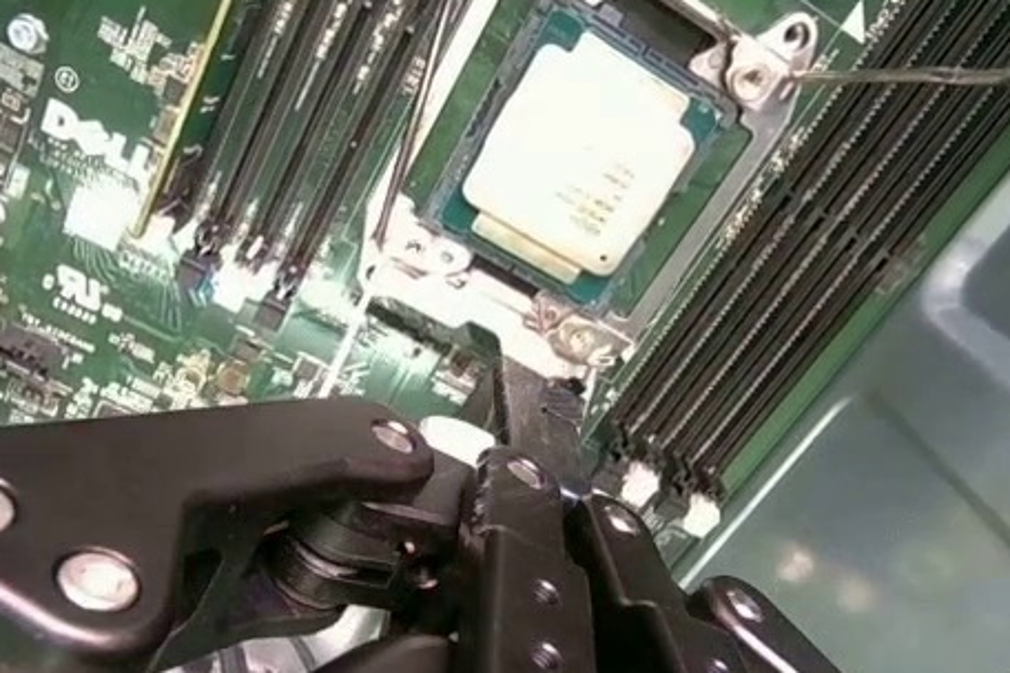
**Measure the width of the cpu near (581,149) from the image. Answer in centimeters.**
4.2

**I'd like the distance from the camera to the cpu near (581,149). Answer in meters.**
0.196

